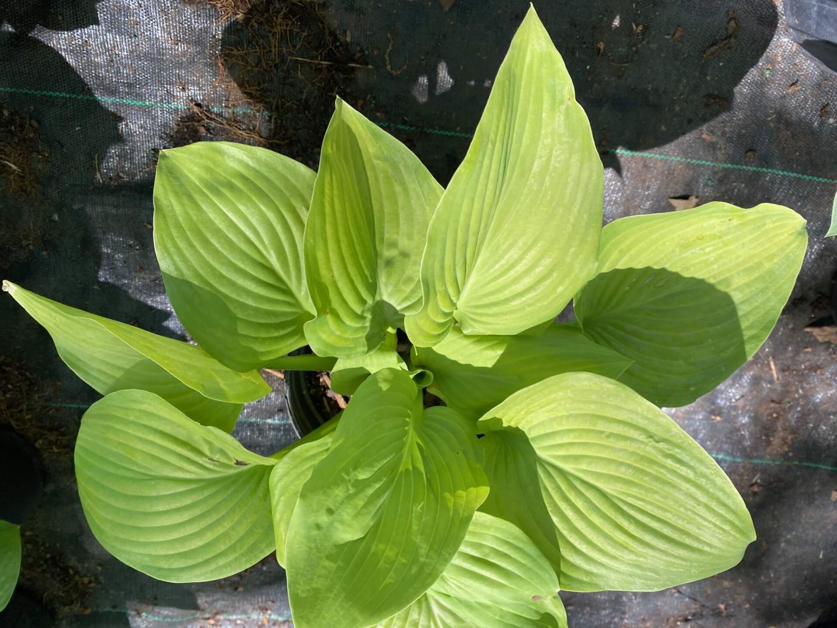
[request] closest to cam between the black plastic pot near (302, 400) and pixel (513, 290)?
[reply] Pixel (513, 290) sits closer.
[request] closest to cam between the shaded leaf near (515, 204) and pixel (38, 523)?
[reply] The shaded leaf near (515, 204) sits closer.
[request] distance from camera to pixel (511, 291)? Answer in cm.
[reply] Depth: 52.5 centimeters.
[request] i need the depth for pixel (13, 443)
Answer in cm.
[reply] Its depth is about 79.7 centimeters.
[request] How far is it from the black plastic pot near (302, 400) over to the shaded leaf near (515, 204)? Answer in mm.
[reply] ~292 millimeters
